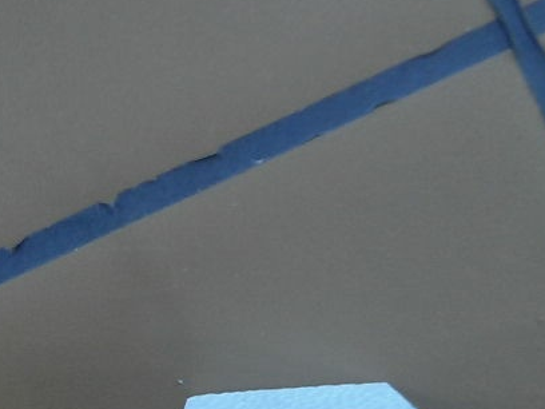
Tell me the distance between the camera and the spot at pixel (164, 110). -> I'd estimate 186 mm.
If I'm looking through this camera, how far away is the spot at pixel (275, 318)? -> Looks like 184 mm.
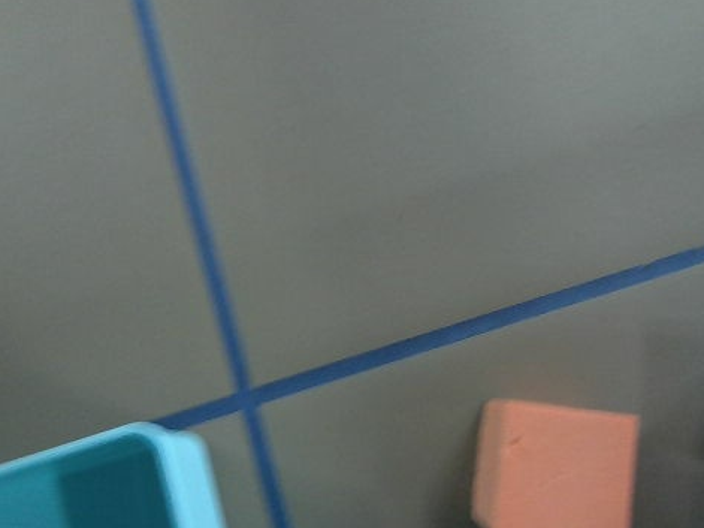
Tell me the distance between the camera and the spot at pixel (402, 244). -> I'd estimate 396 mm.
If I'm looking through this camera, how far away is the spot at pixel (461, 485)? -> Looks like 374 mm.
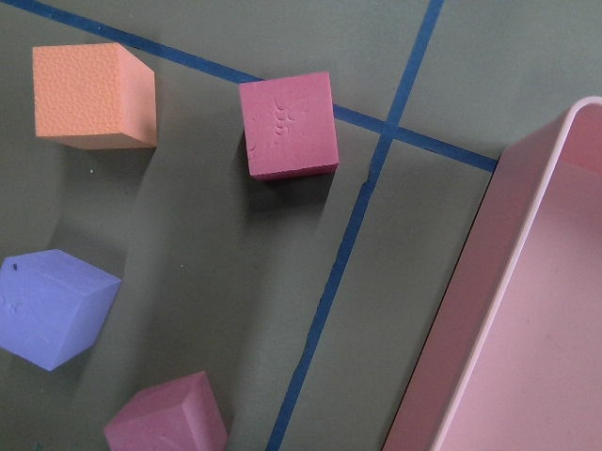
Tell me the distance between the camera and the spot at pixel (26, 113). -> I'd estimate 352 mm.
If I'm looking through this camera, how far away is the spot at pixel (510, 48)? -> Looks like 333 mm.
